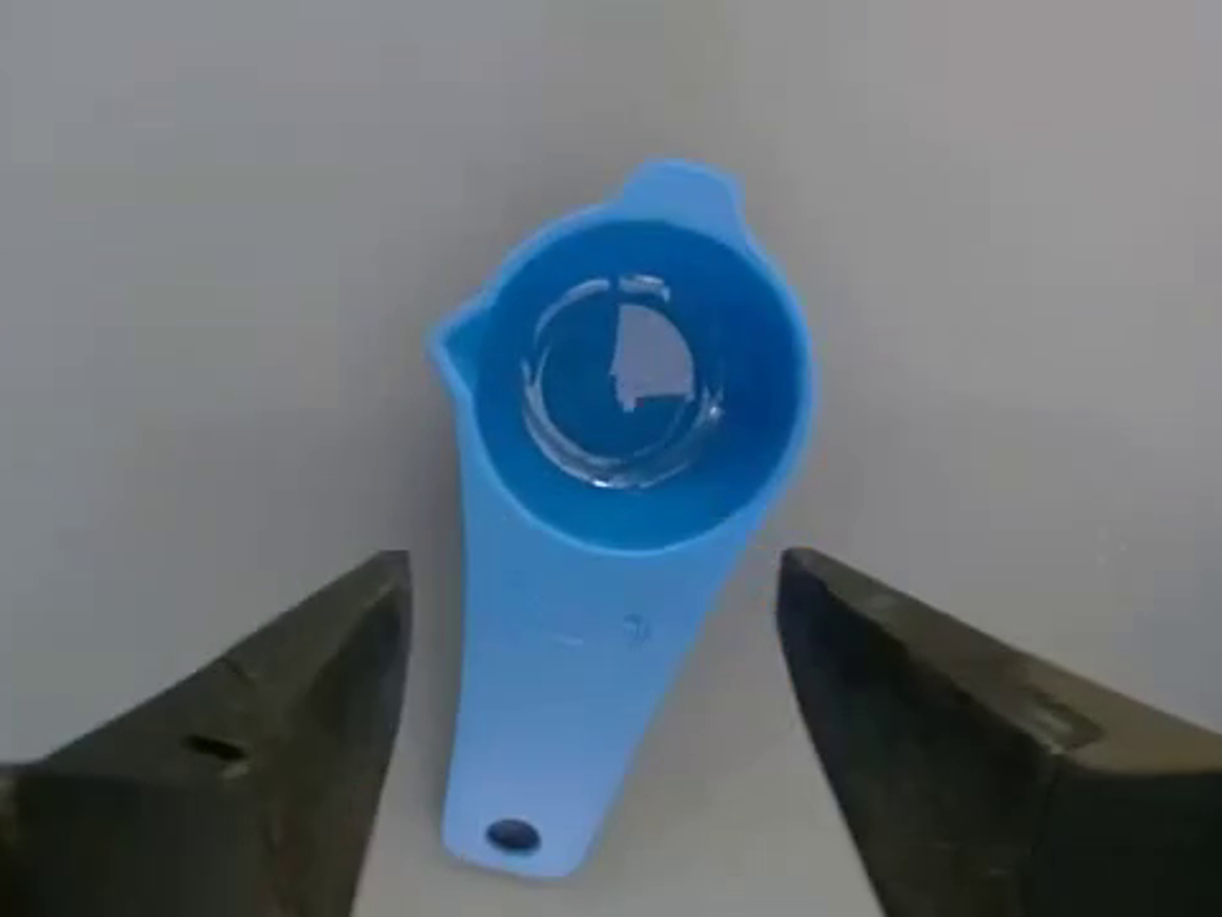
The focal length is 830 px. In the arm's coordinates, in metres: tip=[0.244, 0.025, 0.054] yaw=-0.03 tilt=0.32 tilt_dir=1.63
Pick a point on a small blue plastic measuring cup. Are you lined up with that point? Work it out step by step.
Small blue plastic measuring cup: at (607, 497)
Going straight down, the gripper lands at: (602, 547)
Error right in the picture ≈ 0.002 m
Error up in the picture ≈ 0.008 m
Picture right, in the arm's axes = (cos(yaw), sin(yaw)) = (cos(-0.03), sin(-0.03)) = (1.000, -0.030)
Picture up, in the arm's axes = (-sin(yaw), cos(yaw)) = (0.030, 1.000)
Move = error right × picture right + error up × picture up = 0.002 × (1.000, -0.030) + 0.008 × (0.030, 1.000) = (0.002, 0.008) m
Target = tip + move = (0.244, 0.025) + (0.002, 0.008) = (0.246, 0.033) m
Distance to move = √(0.002² + 0.008²) = 0.008 m
Lined up (within 0.02 m)? 0.008 < 0.02, so yes
